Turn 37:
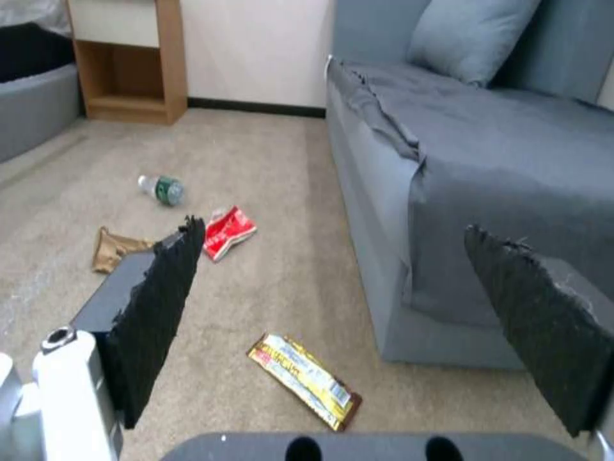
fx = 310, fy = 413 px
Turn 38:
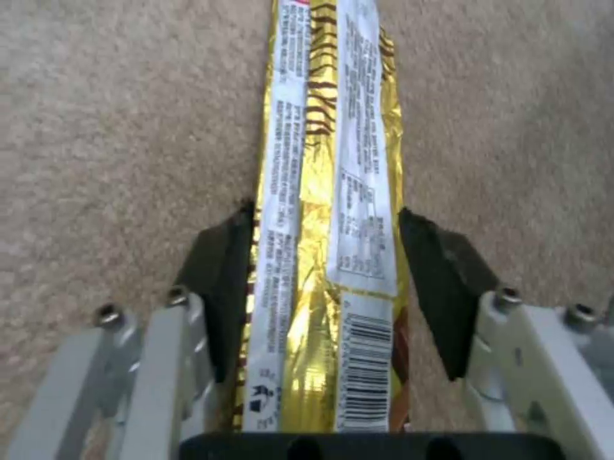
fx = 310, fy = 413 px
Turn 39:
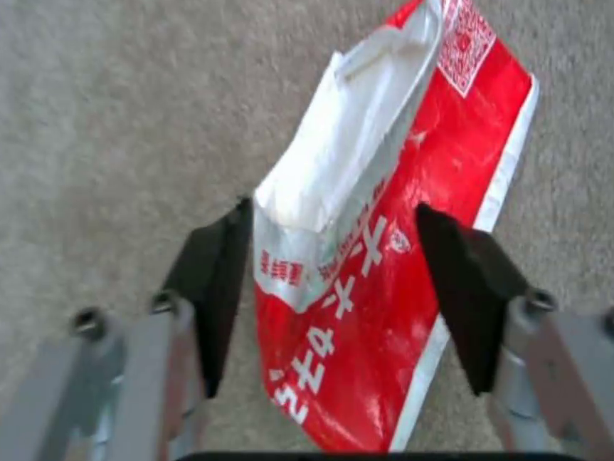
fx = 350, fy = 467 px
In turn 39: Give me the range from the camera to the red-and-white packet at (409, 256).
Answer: approximately 6.0 inches
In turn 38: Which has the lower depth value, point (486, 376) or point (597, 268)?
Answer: point (486, 376)
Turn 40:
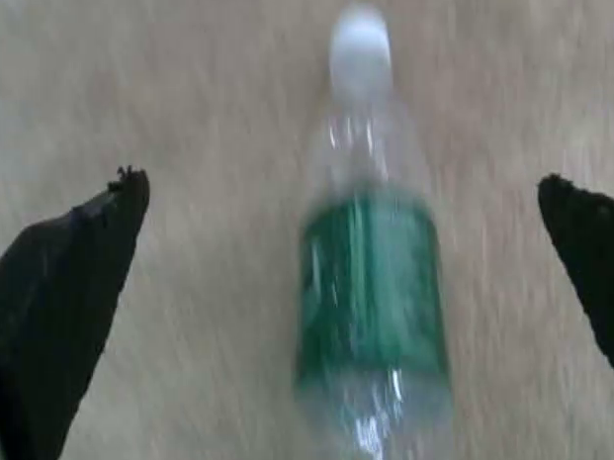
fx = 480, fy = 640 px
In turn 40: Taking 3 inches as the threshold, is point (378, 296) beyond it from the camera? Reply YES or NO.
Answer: YES
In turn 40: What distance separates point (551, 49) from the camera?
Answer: approximately 11.7 inches
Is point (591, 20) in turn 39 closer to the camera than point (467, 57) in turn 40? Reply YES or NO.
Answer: YES
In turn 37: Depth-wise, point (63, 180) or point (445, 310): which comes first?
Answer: point (445, 310)
